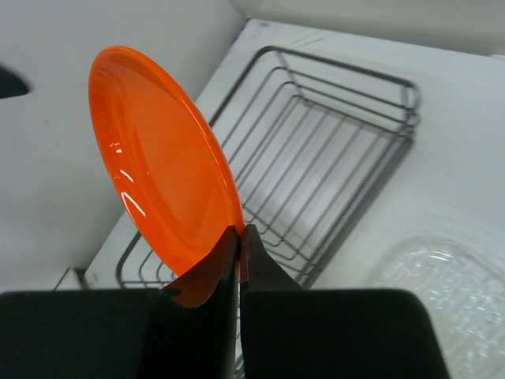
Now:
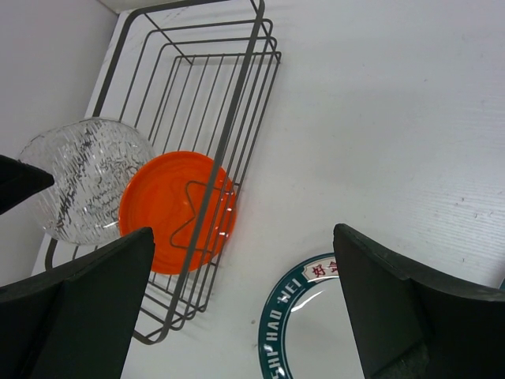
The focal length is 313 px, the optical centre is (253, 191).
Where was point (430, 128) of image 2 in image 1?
out of view
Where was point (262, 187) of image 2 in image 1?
[343, 285]
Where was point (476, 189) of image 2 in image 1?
out of view
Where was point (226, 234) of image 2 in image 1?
hidden
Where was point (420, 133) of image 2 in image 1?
out of view
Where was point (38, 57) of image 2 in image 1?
[165, 52]
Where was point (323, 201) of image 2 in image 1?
hidden
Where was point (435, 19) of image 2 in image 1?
out of view
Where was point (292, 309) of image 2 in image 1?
out of view
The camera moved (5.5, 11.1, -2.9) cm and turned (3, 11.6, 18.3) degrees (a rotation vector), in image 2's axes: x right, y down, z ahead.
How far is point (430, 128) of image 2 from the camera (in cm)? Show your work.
Same point in image 1: out of view, so can't triangulate
Depth by eye ≈ 33.1 cm
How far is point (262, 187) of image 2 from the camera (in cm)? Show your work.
Same point in image 1: (343, 285)
Lens distortion: small
Without the rotation = (343, 285) rotated by (-3, -11.6, -18.3) degrees = (306, 276)
Parallax in y = 276 - 187 = 89 px
Pixels from centre = 276 - 191 = 85 px
Depth = (focal length × move down - pixels from centre × move ahead) / parallax = (313 × 11.1 - 85 × (-2.9)) / 89 = (3474.3 - (-246.5)) / 89 = 3720.8 / 89 = 41.8 cm
